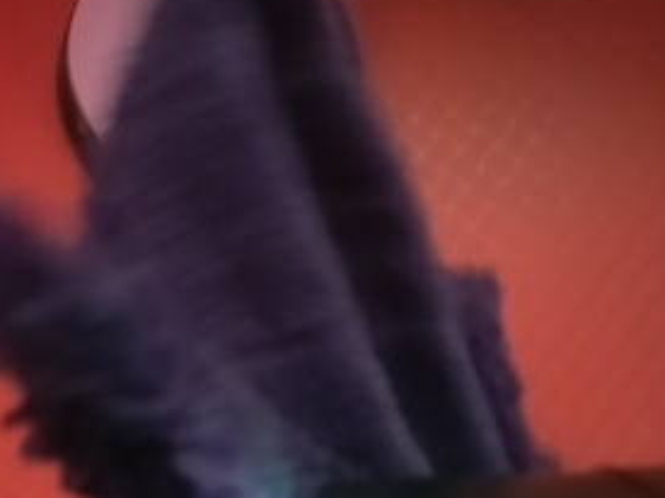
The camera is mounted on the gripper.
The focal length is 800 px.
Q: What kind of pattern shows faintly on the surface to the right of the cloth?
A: A fine crisscross grid
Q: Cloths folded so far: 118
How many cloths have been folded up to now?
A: So far, 118 cloths have been folded.
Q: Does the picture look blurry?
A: Yes, quite blurry.
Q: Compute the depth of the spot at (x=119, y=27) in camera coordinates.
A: 21.2 cm
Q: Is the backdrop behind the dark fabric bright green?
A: No, the backdrop is a reddish-orange colour.
